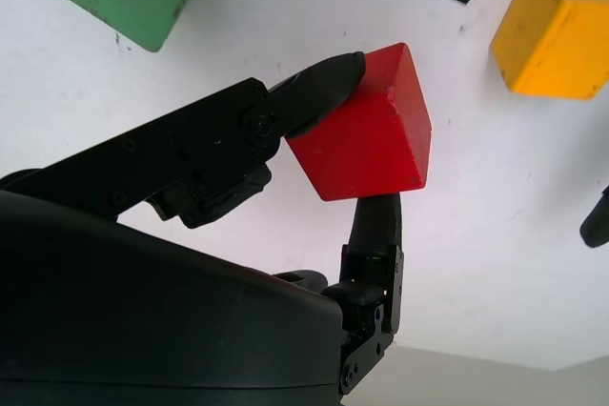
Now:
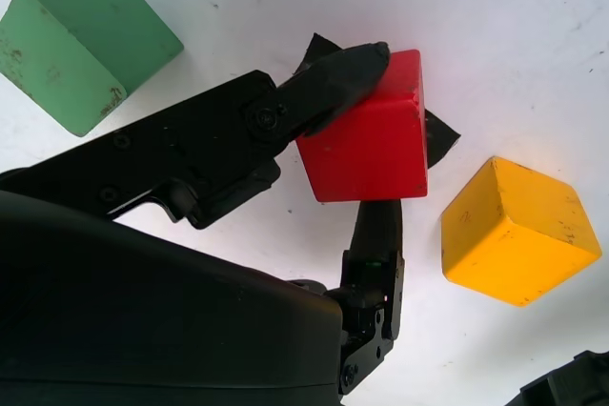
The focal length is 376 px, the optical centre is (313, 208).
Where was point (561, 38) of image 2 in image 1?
out of view
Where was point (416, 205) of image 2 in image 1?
[463, 44]
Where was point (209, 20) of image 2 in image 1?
out of view
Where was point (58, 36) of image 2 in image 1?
out of view
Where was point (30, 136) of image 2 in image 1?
[91, 97]
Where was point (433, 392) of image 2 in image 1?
[506, 250]
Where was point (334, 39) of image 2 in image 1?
out of view
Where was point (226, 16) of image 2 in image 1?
out of view
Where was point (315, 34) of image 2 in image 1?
out of view
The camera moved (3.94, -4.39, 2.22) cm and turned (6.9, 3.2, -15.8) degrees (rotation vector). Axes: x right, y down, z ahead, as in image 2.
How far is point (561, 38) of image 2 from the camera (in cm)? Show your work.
Match in image 1: out of view, so can't triangulate
Estimated depth ≈ 14.8 cm
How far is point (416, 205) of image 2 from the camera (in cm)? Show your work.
Match in image 1: (463, 44)
Lens distortion: small
With the camera's turn undone = (463, 44) rotated by (-6.9, -3.2, 15.8) degrees = (465, 139)
Disparity in y = 139 - 205 = -66 px
Pixels from centre = 139 - 208 = -69 px
Depth = (focal length * move down - pixels from centre * move ahead) / disparity = (376 * (-4.39) - (-69) * 2.22) / (-66) = (-1650.64 - (-153.18)) / (-66) = -1497.46 / (-66) = 22.7 cm
